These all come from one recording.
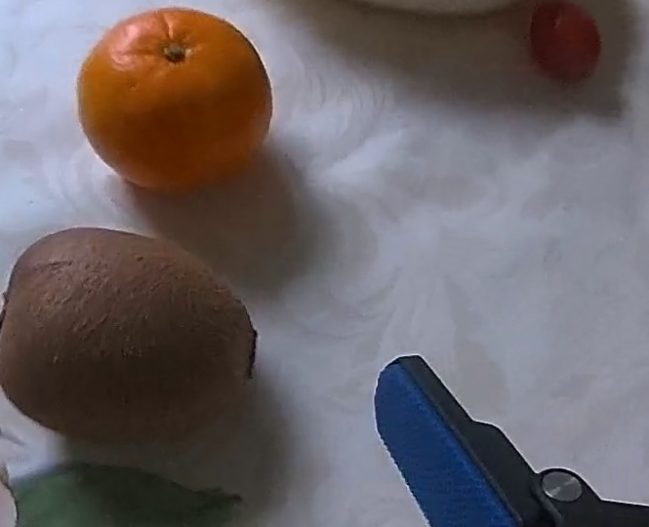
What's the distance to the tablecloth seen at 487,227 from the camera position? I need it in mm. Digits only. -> 193
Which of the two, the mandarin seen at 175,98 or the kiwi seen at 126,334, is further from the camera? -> mandarin
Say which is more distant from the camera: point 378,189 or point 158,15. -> point 378,189
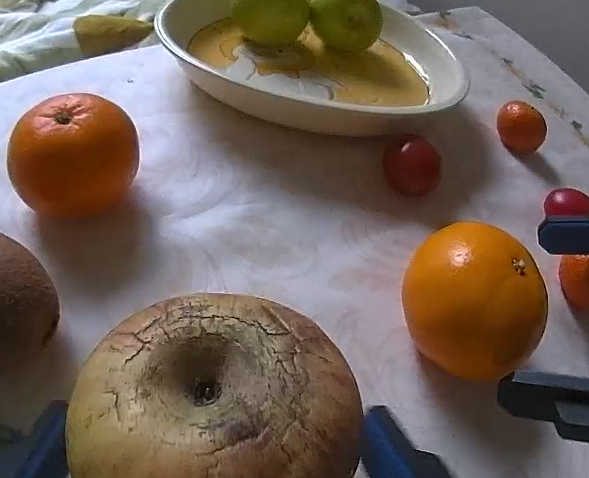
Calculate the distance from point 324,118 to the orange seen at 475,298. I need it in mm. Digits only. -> 113
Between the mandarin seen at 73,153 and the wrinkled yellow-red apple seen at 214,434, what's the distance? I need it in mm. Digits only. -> 119
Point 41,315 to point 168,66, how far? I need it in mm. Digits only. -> 196
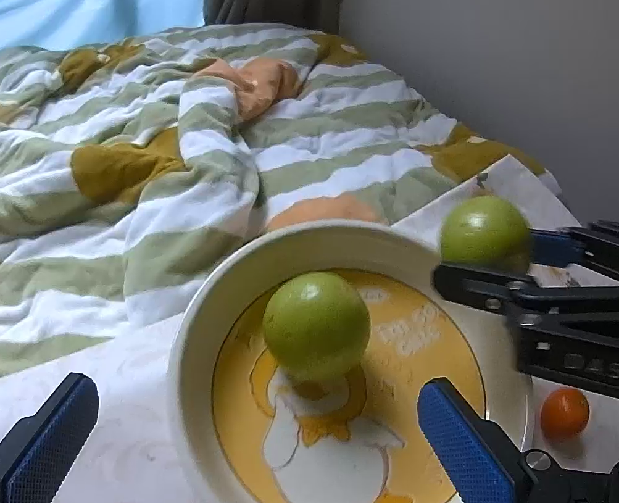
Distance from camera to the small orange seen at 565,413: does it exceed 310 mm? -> nope
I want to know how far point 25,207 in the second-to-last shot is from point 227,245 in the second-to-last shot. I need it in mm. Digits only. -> 96
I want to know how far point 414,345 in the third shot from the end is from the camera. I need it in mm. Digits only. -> 173
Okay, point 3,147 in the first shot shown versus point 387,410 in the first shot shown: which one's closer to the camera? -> point 387,410 in the first shot shown
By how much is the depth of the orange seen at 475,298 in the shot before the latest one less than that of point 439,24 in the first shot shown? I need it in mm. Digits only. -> 103
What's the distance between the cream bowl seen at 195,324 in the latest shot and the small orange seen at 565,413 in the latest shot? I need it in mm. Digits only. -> 234
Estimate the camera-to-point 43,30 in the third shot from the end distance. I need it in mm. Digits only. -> 208
